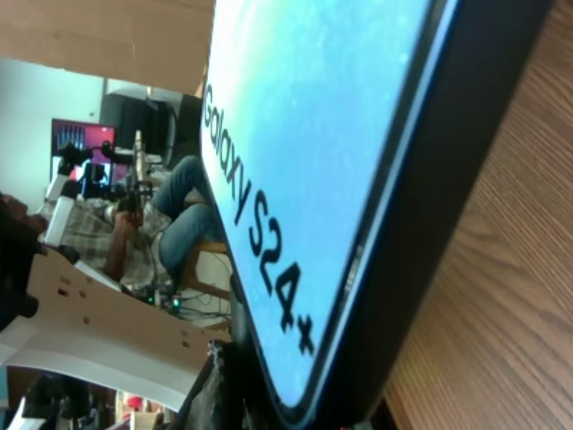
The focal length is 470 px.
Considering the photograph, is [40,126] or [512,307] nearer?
[512,307]

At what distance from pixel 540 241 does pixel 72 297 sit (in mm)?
306

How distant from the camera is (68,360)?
11.37 inches

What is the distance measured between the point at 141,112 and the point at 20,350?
331.3 cm

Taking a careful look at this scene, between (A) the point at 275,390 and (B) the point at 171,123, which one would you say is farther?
(B) the point at 171,123

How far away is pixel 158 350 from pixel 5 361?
0.308 feet

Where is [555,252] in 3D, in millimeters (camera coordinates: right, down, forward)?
(173, 24, 306)

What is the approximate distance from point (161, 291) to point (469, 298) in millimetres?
1750

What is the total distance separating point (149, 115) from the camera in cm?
334.1

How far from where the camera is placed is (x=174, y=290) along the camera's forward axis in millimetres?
1957

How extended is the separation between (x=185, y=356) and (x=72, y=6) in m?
0.611

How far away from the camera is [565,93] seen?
1.009 ft

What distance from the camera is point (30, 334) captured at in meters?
0.262

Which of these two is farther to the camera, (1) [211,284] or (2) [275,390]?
(1) [211,284]

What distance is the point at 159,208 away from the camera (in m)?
2.037

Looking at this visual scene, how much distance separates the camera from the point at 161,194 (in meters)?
2.032

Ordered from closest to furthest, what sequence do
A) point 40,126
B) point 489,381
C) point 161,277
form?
point 489,381, point 161,277, point 40,126

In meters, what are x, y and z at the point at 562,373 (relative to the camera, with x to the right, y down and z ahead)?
(0.170, 0.098, 0.296)

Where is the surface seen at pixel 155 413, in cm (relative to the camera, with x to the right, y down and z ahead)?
(-43.7, 65.9, 154.3)

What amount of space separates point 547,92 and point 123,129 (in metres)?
3.287

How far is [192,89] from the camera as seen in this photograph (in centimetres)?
80.4

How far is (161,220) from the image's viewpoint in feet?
6.663

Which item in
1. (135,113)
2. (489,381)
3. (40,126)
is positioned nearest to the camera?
(489,381)
